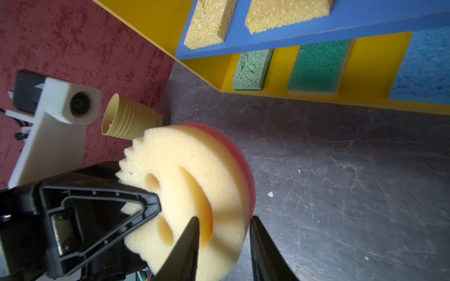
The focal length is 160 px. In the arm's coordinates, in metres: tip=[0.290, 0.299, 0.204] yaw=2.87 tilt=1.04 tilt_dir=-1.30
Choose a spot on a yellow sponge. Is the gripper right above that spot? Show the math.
Yellow sponge: at (271, 14)
Spot straight below the gripper: (220, 226)
Error right in the picture ≈ 0.041 m
Error up in the picture ≈ 0.164 m
Picture right, in the arm's axes = (cos(yaw), sin(yaw)) = (cos(2.87), sin(2.87)) = (-0.963, 0.268)
Picture up, in the arm's axes = (-sin(yaw), cos(yaw)) = (-0.268, -0.963)
Move = error right · picture right + error up · picture up = 0.041 · (-0.963, 0.268) + 0.164 · (-0.268, -0.963) = (-0.083, -0.147) m
New position = tip + move = (0.290, 0.299) + (-0.083, -0.147) = (0.207, 0.152) m
Distance to move = √((-0.083)² + (-0.147)²) = 0.169 m
Lined up (within 0.02 m)? 0.169 ≥ 0.02, so no
